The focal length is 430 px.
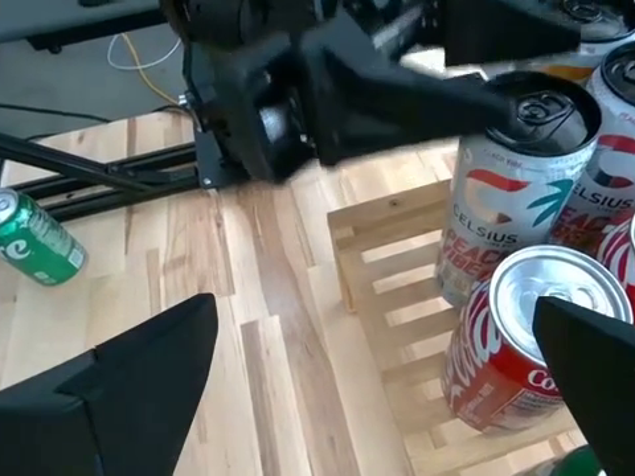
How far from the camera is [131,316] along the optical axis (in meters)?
0.519

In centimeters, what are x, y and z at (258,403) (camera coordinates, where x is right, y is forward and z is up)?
(-5.9, 44.5, -17.0)

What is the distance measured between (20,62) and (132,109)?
88.2cm

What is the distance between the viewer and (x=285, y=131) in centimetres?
17.8

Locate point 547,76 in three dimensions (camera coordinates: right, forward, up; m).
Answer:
(0.104, 0.187, 0.073)

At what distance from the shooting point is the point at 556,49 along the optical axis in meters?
0.190

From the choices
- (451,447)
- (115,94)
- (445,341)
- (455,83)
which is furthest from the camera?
(115,94)

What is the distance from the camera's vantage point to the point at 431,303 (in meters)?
0.303

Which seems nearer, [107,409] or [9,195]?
[107,409]

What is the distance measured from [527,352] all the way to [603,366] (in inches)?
3.28

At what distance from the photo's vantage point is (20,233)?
47.2 centimetres

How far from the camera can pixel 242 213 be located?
58.7 centimetres

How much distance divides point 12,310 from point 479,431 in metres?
0.550

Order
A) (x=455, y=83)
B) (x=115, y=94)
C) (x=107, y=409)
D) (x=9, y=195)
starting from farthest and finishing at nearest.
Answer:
(x=115, y=94) > (x=9, y=195) > (x=455, y=83) > (x=107, y=409)

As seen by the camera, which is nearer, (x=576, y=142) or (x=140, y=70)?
(x=576, y=142)

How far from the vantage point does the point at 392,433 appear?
41.4 cm

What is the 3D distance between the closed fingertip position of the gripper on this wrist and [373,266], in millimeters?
218

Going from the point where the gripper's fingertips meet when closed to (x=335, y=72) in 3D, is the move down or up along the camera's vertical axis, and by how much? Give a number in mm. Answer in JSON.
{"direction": "up", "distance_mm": 84}

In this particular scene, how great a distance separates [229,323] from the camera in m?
0.499

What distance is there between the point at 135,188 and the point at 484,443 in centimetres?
52.2

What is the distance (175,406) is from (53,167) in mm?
550

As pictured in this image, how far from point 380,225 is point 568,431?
19.2 cm

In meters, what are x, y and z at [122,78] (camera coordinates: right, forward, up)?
(-0.988, 2.243, 0.811)

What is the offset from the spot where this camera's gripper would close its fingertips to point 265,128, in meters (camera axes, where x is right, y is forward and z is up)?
(-0.038, 0.058, 0.060)

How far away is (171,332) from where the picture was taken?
8.3cm

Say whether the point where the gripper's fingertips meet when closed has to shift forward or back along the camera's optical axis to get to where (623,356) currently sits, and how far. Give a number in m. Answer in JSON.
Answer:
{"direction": "back", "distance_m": 0.034}

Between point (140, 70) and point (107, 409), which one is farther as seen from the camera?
point (140, 70)
